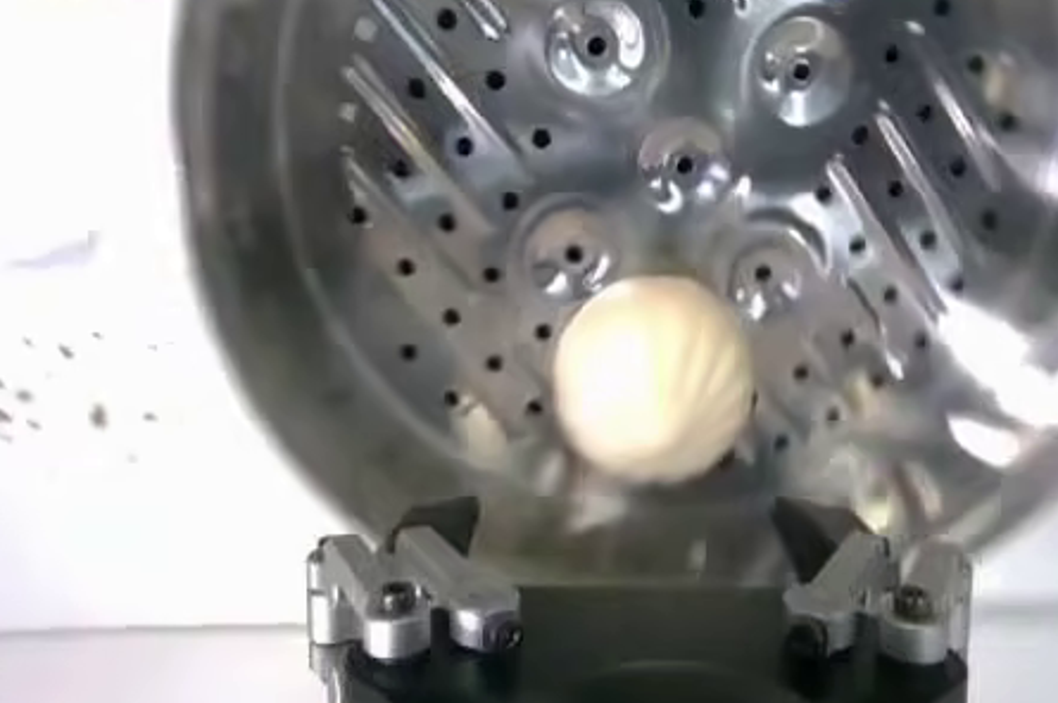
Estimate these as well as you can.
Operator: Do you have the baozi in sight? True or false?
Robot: true
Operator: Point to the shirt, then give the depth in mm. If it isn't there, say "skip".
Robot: skip
